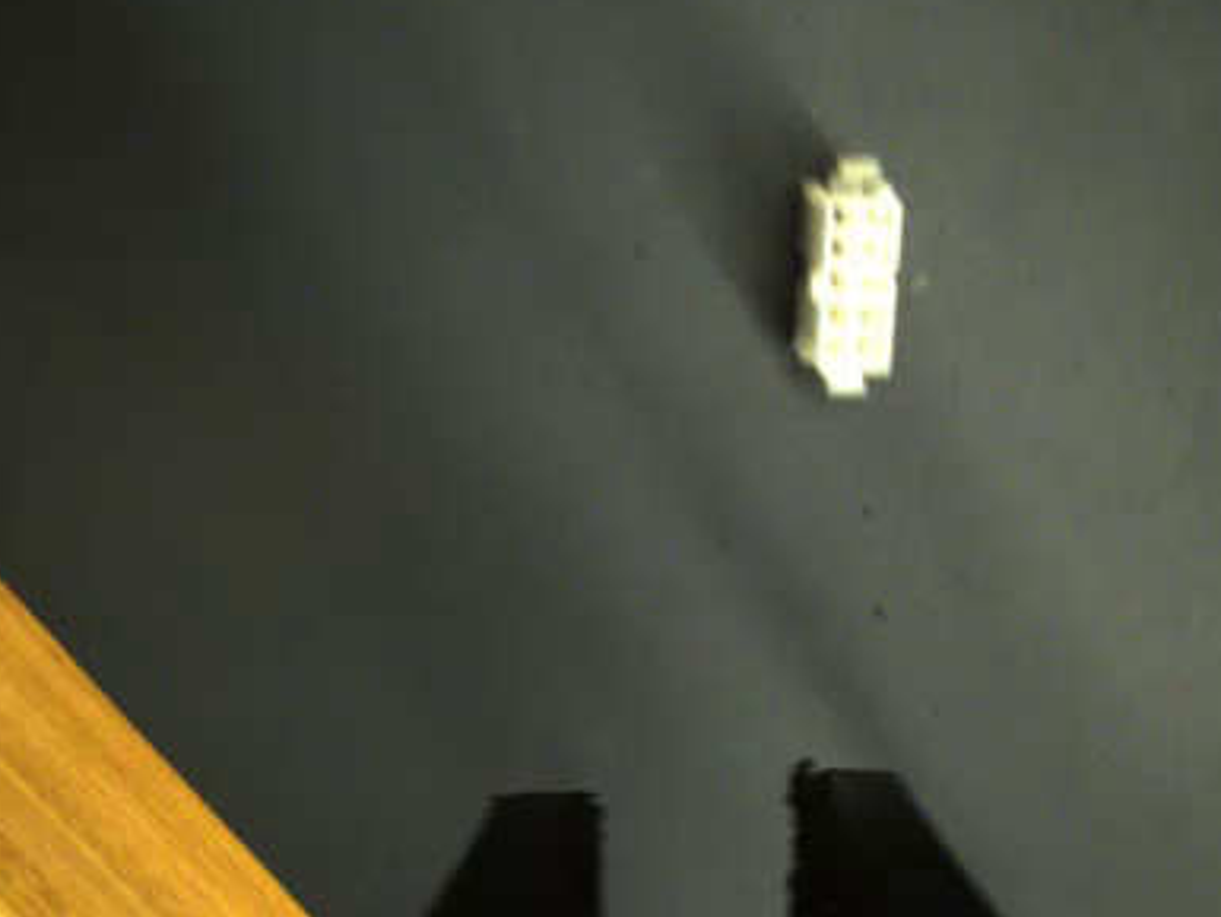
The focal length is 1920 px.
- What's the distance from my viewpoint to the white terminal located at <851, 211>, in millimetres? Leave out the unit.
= 256
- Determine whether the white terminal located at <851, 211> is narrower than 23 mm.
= yep
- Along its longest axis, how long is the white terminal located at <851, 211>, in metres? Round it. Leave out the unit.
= 0.03
